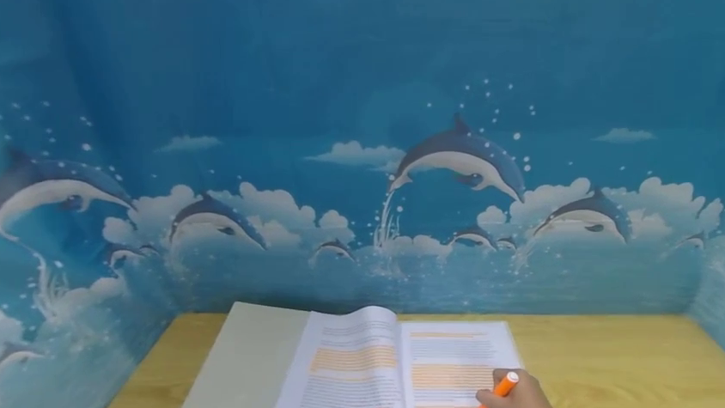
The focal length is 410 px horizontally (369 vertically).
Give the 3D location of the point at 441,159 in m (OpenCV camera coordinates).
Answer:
(0.111, -0.069, 0.570)

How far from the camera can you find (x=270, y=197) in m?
0.629

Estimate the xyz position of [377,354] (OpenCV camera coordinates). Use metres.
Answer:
(0.023, 0.269, 0.636)

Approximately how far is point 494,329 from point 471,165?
0.353 m

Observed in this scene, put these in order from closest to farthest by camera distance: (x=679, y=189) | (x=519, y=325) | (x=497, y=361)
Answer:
(x=679, y=189) < (x=497, y=361) < (x=519, y=325)

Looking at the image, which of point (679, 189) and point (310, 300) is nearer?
point (679, 189)

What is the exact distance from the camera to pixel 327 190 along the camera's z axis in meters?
0.611

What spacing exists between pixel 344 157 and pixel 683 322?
721 mm

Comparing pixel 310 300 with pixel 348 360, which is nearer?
pixel 348 360

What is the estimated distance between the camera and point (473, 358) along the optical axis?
649mm

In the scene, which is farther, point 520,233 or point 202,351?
point 202,351

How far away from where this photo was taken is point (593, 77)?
0.489 metres

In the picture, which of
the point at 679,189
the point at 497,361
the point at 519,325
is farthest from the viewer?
the point at 519,325

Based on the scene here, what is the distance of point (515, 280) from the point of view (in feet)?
2.259

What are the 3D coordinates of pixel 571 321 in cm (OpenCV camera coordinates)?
(39.4, 24.4, 71.8)

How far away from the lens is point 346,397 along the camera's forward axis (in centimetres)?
57.2

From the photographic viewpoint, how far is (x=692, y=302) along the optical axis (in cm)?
70.0

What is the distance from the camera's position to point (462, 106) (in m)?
0.524

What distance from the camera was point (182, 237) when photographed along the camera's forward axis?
0.693 m

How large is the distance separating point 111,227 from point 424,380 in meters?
0.548

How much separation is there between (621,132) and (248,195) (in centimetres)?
53.1

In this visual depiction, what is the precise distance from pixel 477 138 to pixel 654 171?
263 mm

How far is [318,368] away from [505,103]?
1.641 feet
